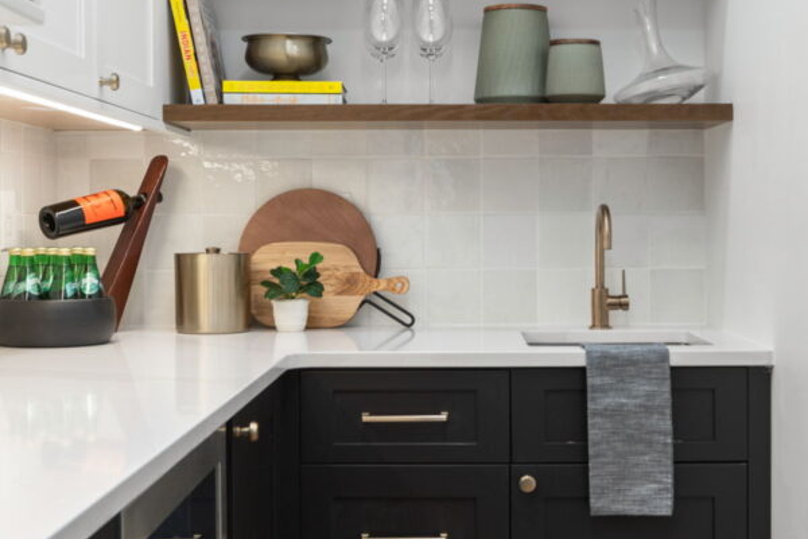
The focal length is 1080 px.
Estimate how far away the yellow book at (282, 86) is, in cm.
251.4
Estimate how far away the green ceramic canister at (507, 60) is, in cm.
255.3
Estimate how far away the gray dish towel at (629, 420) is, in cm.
210.9
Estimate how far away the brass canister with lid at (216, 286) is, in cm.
245.1
